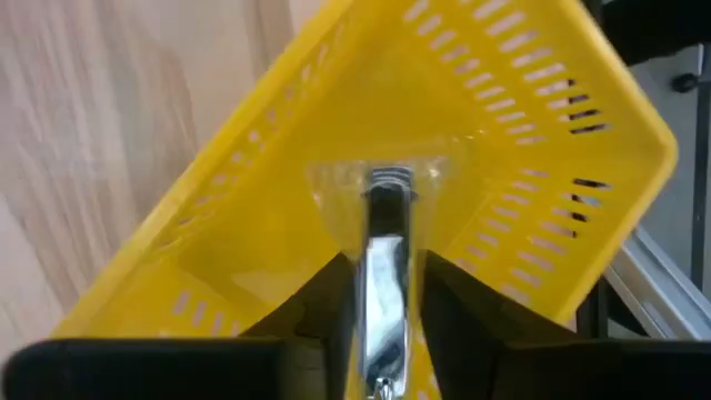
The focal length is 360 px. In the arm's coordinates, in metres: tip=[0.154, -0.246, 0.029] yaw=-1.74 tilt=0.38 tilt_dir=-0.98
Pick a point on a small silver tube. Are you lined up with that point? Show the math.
Small silver tube: pixel (386, 250)
Spot straight below the gripper: (356, 243)
Error right in the image ≈ -0.008 m, after correcting for the viewing angle (in raw pixels, the point is right of the landing spot)
Error up in the image ≈ 0.009 m
Image right, in the arm's axes = (cos(yaw), sin(yaw)) = (cos(-1.74), sin(-1.74)) = (-0.168, -0.986)
Image up, in the arm's axes = (-sin(yaw), cos(yaw)) = (0.986, -0.168)
Move = error right × image right + error up × image up = -0.008 × (-0.168, -0.986) + 0.009 × (0.986, -0.168) = (0.010, 0.006) m
Goal = tip + move = (0.154, -0.246) + (0.010, 0.006) = (0.164, -0.240) m
Distance to move = √(0.010² + 0.006²) = 0.012 m
Lined up (within 0.02 m)? 0.012 < 0.02, so yes
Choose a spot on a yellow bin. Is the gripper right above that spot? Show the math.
Yellow bin: pixel (522, 146)
Spot straight below the gripper: (356, 243)
Error right in the image ≈ 0.067 m
Error up in the image ≈ 0.040 m
Image right, in the arm's axes = (cos(yaw), sin(yaw)) = (cos(-1.74), sin(-1.74)) = (-0.168, -0.986)
Image up, in the arm's axes = (-sin(yaw), cos(yaw)) = (0.986, -0.168)
Move = error right × image right + error up × image up = 0.067 × (-0.168, -0.986) + 0.040 × (0.986, -0.168) = (0.028, -0.073) m
Goal = tip + move = (0.154, -0.246) + (0.028, -0.073) = (0.182, -0.319) m
Distance to move = √(0.028² + (-0.073)²) = 0.078 m
Lined up (within 0.02 m)? 0.078 ≥ 0.02, so no
